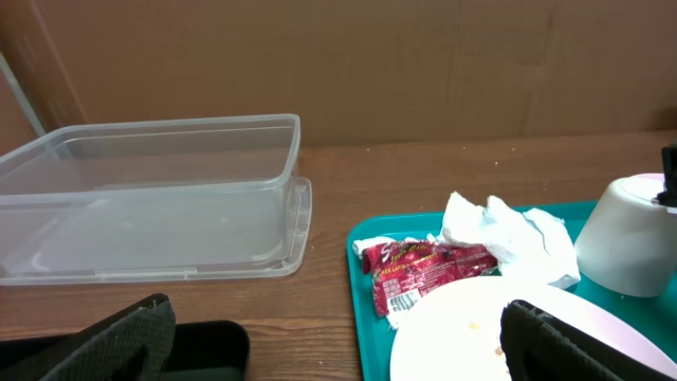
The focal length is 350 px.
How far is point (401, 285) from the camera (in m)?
0.294
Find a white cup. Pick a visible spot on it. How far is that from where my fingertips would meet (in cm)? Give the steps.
Where the fingertips would meet: at (337, 313), depth ≈ 9.5 cm
White cup: at (626, 242), depth ≈ 28.1 cm
Ahead = object depth - fingertip depth = 28.1 - 9.5 = 18.6 cm
Right of the fingertips ≈ 23.8 cm
Down from the fingertips ≈ 0.8 cm
Straight-line distance = √(ahead² + right² + down²) = √(18.6² + 23.8² + 0.8²) = 30.2 cm
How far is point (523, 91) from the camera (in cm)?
57.4
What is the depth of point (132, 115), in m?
0.602
